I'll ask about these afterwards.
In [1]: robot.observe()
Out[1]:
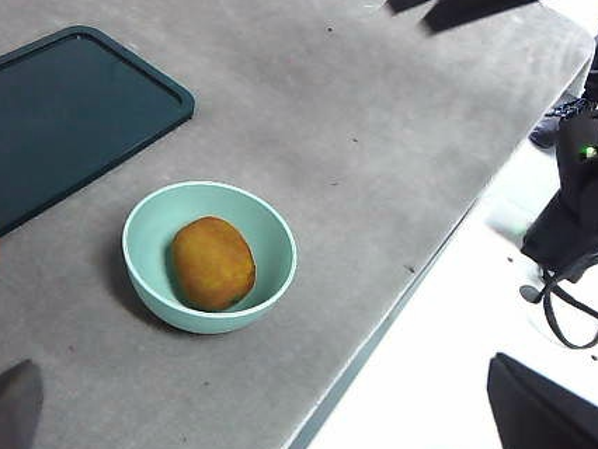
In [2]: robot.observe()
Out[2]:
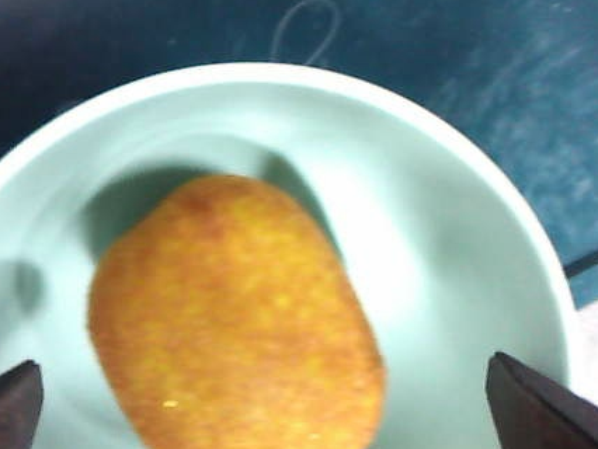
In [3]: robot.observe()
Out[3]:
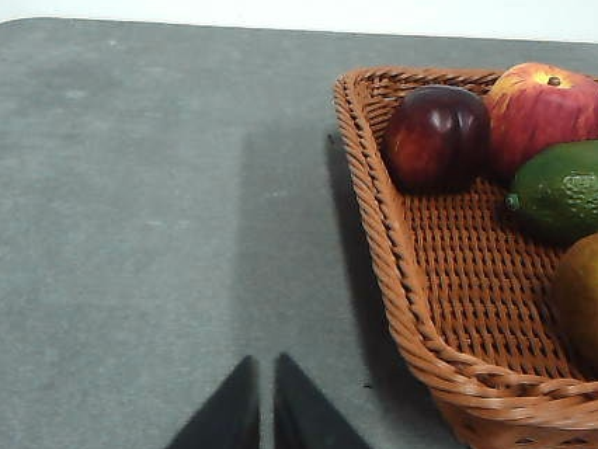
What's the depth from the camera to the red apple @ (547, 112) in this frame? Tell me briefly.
About 37.1 cm from the camera.
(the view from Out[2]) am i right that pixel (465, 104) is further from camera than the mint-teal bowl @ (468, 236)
Yep
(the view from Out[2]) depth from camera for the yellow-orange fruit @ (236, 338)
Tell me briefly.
It's roughly 12.3 cm from the lens.
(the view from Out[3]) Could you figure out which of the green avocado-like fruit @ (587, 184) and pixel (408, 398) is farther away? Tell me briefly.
The green avocado-like fruit @ (587, 184) is farther.
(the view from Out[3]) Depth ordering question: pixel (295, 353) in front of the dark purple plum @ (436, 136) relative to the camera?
Yep
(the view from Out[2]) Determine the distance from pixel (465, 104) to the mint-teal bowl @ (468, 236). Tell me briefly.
It's about 5.3 cm.
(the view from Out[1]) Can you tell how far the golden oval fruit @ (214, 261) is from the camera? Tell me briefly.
Around 44.2 cm.
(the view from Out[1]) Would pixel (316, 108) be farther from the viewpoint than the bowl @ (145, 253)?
Yep
